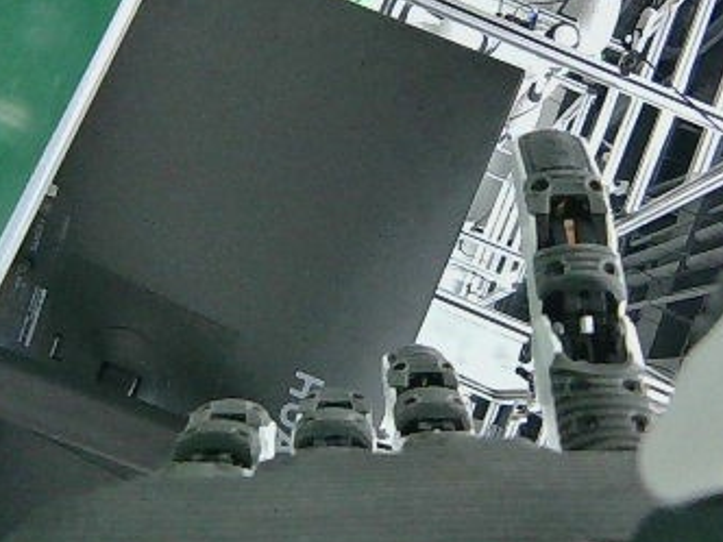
(1) Tell me the distance from the camera to the point at (700, 432). (in centimeters)
Solution: 7.5 centimetres
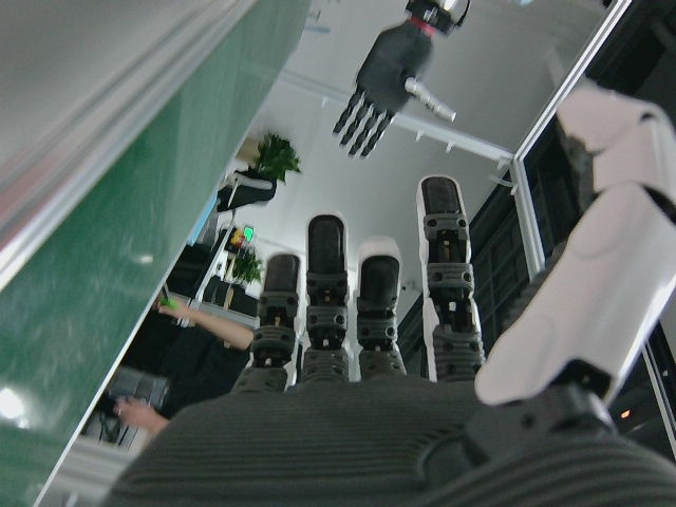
(2) Tell me the distance from the camera to the point at (136, 242). (in centimeters)
Solution: 43.8 centimetres
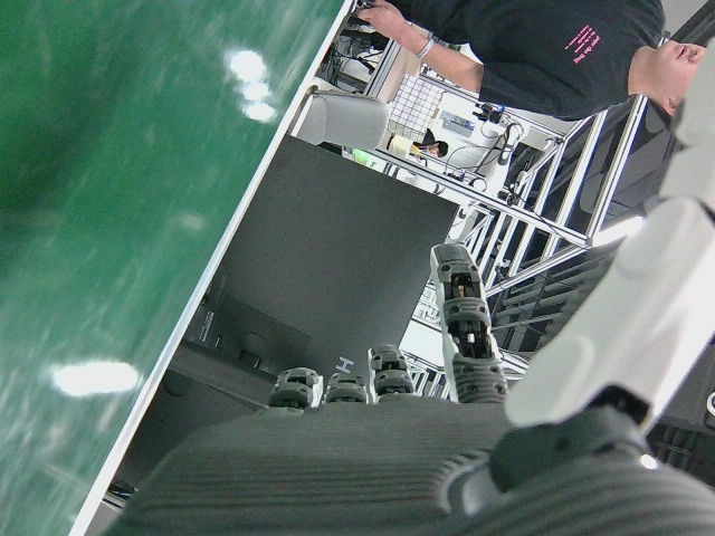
(3) Tell me the distance from the camera to the point at (217, 261). (in centimeters)
Solution: 28.6 centimetres
